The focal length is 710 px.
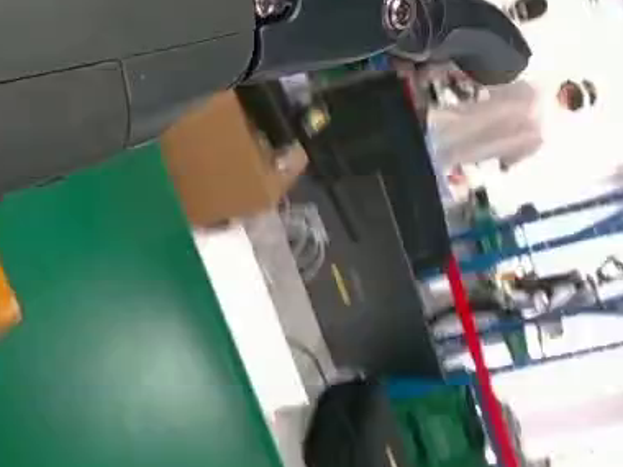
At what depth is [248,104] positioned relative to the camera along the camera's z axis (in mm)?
780

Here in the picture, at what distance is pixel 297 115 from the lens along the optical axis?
0.782 meters

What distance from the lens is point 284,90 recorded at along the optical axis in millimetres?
770

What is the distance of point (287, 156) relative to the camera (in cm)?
86.9
